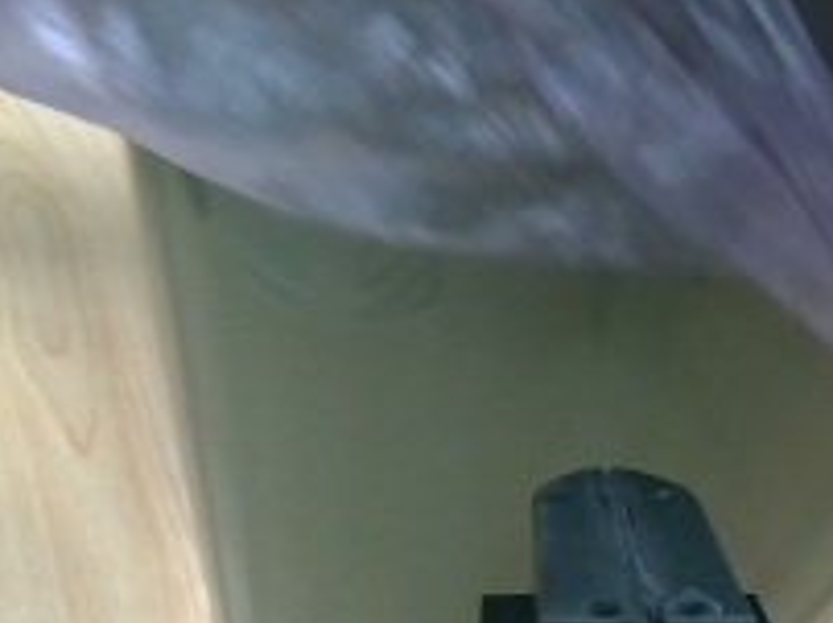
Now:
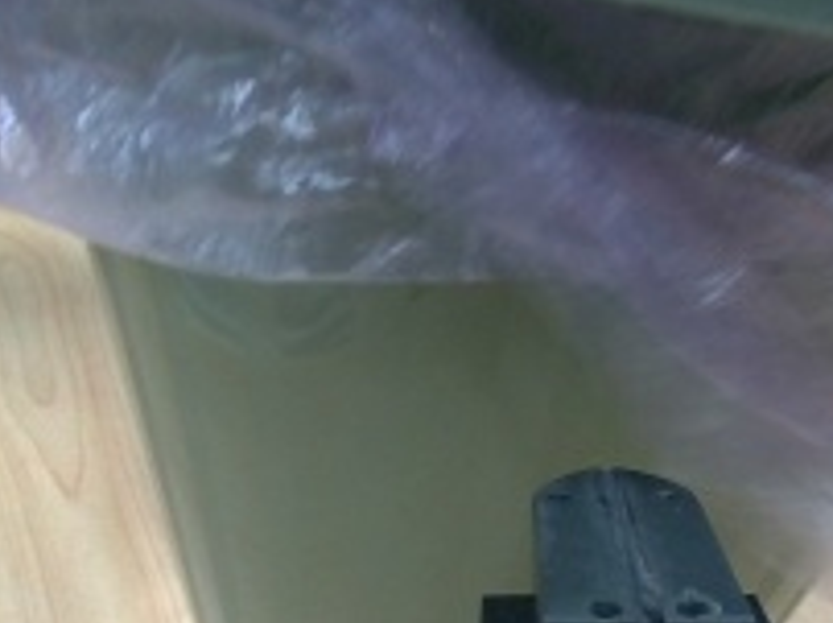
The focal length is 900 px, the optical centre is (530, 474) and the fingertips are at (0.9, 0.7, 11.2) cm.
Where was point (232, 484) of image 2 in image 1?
[279, 457]
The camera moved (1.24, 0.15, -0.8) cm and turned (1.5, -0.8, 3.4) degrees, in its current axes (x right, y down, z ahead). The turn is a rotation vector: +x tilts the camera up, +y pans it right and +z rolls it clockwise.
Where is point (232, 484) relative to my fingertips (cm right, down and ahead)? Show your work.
In image 1: (279, 457)
Lens distortion: small
Corrected for the turn = (279, 457) rotated by (-1.5, 0.8, -3.4) degrees = (293, 495)
Disparity in x = 293 - 232 = 61 px
Pixels from centre = 293 - 530 = -237 px
Depth = (focal length * move right - pixels from centre * move ahead) / disparity = (900 * 1.24 - (-237) * (-0.8)) / 61 = (1116 - 189.6) / 61 = 926.4 / 61 = 15.2 cm
Right of the camera = (x - centre x) * depth / focal length = (232 - 530) * 15.2 / 900 = -5.0 cm
Down from the camera = (y - centre y) * depth / focal length = (484 - 474) * 15.2 / 900 = 0.2 cm
From the fingertips = (right, down, depth) - fingertips = (-5.0, 0.2, 15.2) - (0.9, 0.7, 11.2) = (-5.9, -0.5, 4.0) cm
Would the fingertips close on that exact spot? no
